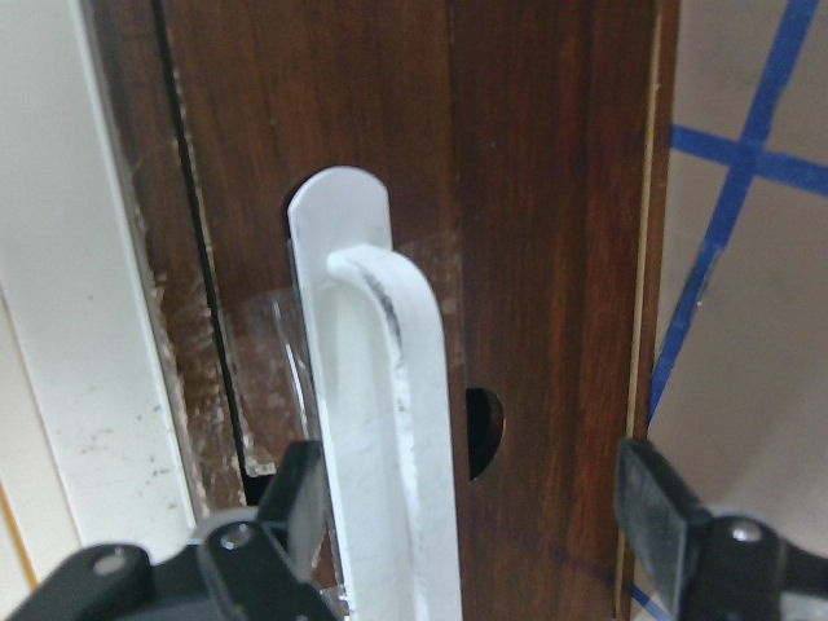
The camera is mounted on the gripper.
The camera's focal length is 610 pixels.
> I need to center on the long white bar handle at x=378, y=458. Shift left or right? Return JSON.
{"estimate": "left"}
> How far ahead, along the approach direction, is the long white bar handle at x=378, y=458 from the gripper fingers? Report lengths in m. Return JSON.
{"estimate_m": 0.021}
